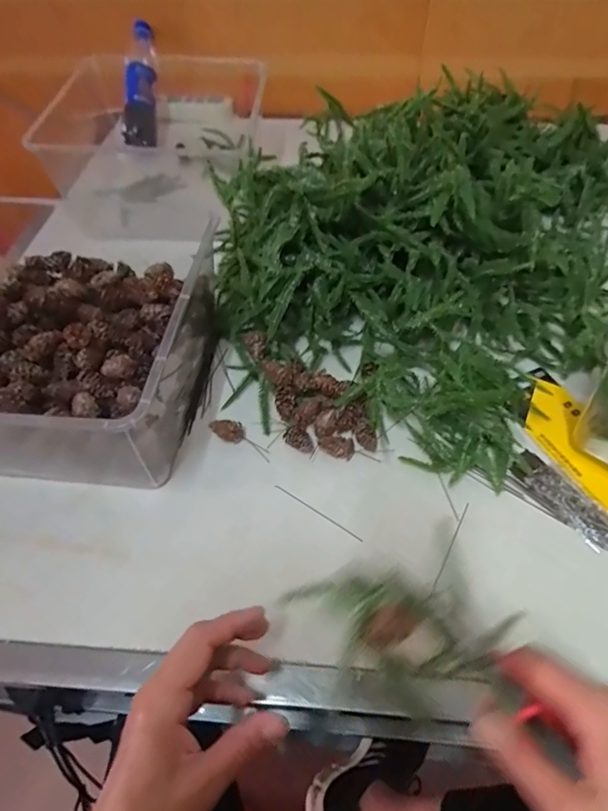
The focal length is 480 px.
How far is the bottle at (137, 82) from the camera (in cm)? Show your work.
Edges: (139, 19), (139, 147)
Physical size ≈ 24.0 cm
Apparent size = 147 - 19 = 128 px
Depth = focal length × physical size / apparent size = 480 × 24.0 / 128 = 90.0 cm
